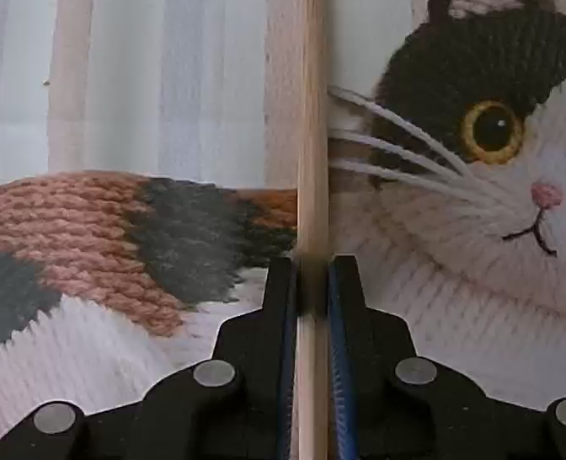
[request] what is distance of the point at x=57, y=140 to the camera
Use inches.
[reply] About 5.4 inches.
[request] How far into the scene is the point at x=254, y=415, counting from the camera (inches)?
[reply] About 2.9 inches.
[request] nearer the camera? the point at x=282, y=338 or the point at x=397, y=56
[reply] The point at x=282, y=338.
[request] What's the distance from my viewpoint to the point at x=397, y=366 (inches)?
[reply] About 3.2 inches.
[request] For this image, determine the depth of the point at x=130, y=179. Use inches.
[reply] About 5.3 inches.
